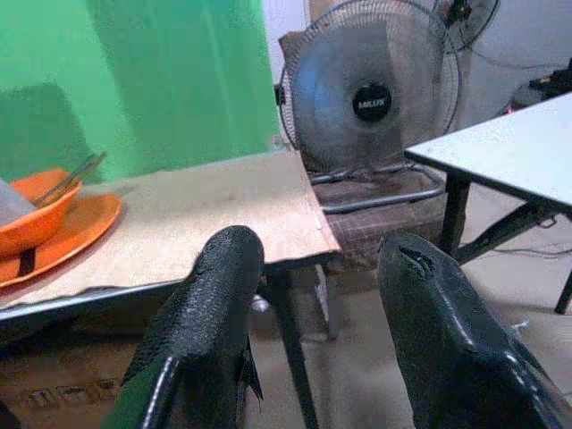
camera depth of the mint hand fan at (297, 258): not found
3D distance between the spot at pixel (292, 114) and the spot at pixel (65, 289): 0.699 metres
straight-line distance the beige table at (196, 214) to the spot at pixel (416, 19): 0.698 metres
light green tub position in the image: not found
